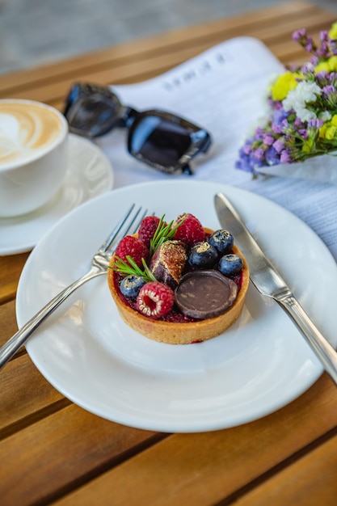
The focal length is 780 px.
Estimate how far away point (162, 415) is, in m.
0.456
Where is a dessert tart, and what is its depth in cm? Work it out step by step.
Location: (179, 280)
Endpoints: (107, 270), (246, 289)
Span in pixels = √((246 − 107)² + (289 − 270)²) = 140 px
Real span ≈ 9.4 cm
Depth = focal length × real span / span in pixels = 780 × 9.4 / 140 = 52.4 cm
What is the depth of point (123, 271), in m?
0.531
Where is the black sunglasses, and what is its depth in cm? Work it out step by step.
Location: (143, 128)
Endpoints: (67, 99), (204, 151)
Span in pixels = √((204 − 67)² + (151 − 99)²) = 147 px
Real span ≈ 13.8 cm
Depth = focal length × real span / span in pixels = 780 × 13.8 / 147 = 73.2 cm
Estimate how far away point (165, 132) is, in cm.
73.2
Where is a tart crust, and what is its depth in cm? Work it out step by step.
Location: (179, 327)
Endpoints: (124, 319), (240, 313)
Span in pixels = √((240 − 124)² + (319 − 313)²) = 116 px
Real span ≈ 7.7 cm
Depth = focal length × real span / span in pixels = 780 × 7.7 / 116 = 51.8 cm
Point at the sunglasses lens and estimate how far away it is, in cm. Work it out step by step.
Location: (158, 141)
Endpoints: (130, 132), (188, 148)
Span in pixels = √((188 − 130)² + (148 − 132)²) = 60 px
Real span ≈ 5.6 cm
Depth = focal length × real span / span in pixels = 780 × 5.6 / 60 = 72.8 cm
